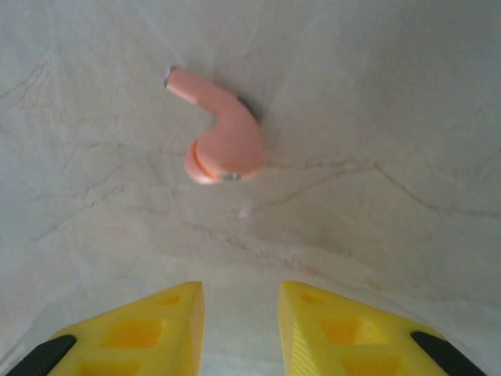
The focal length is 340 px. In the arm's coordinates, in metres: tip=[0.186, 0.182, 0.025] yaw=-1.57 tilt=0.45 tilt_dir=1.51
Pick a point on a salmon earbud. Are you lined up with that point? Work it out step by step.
Salmon earbud: at (228, 152)
Where the gripper would land: (260, 266)
Error right in the image ≈ -0.004 m
Error up in the image ≈ 0.041 m
Image right, in the arm's axes = (cos(yaw), sin(yaw)) = (cos(-1.57), sin(-1.57)) = (0.001, -1.000)
Image up, in the arm's axes = (-sin(yaw), cos(yaw)) = (1.000, 0.001)
Move = error right × image right + error up × image up = -0.004 × (0.001, -1.000) + 0.041 × (1.000, 0.001) = (0.041, 0.004) m
Target = tip + move = (0.186, 0.182) + (0.041, 0.004) = (0.227, 0.186) m
Distance to move = √(0.041² + 0.004²) = 0.041 m
Lined up (within 0.02 m)? 0.041 ≥ 0.02, so no
